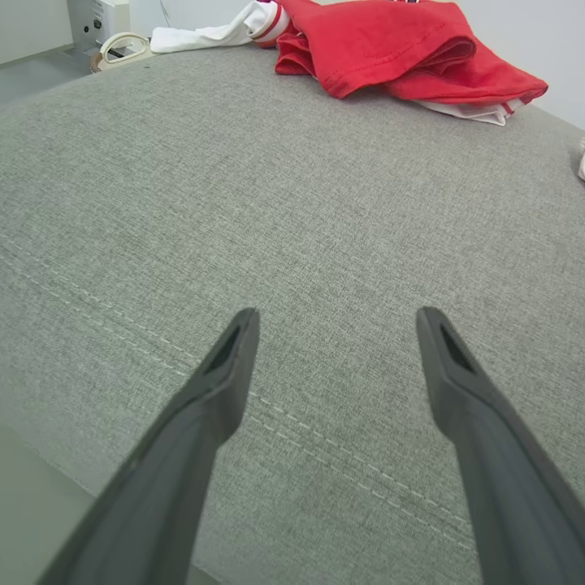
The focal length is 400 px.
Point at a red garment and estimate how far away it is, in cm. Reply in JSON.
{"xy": [403, 45], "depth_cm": 26.5}
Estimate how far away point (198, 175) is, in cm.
20.5
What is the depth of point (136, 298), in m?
0.168
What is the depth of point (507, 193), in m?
0.244
